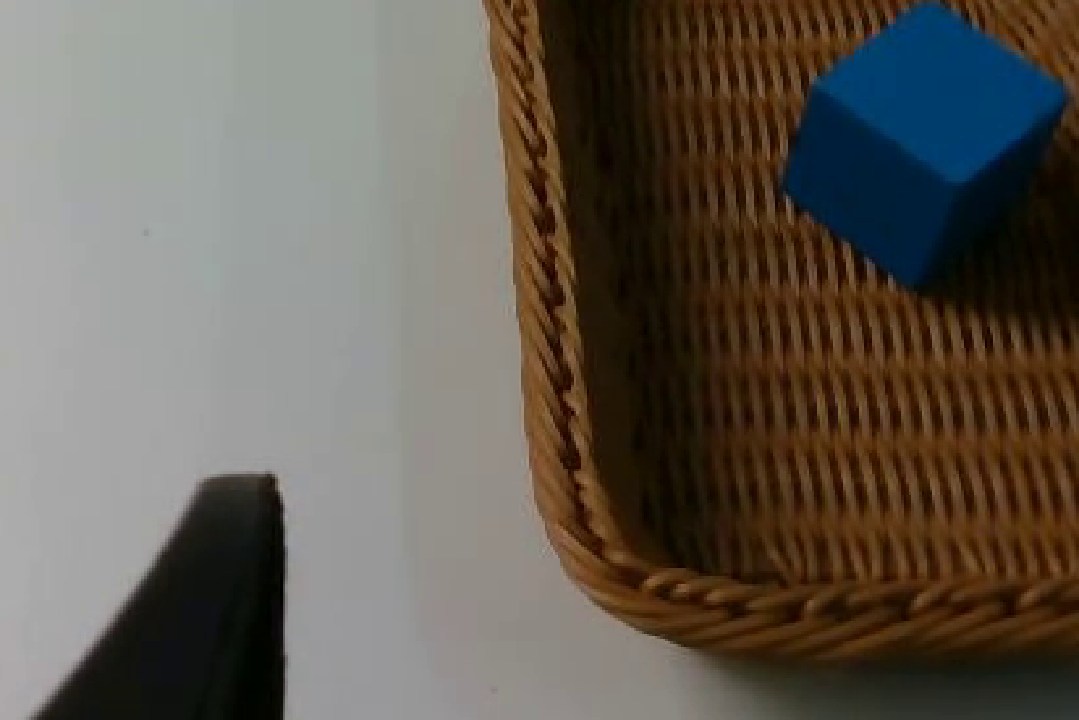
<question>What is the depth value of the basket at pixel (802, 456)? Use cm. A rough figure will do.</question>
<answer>43</answer>
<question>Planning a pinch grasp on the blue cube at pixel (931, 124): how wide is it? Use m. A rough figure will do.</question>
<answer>0.07</answer>
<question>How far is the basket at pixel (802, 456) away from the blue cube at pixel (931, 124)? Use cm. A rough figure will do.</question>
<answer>10</answer>
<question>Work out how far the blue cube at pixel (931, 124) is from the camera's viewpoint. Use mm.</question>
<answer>434</answer>
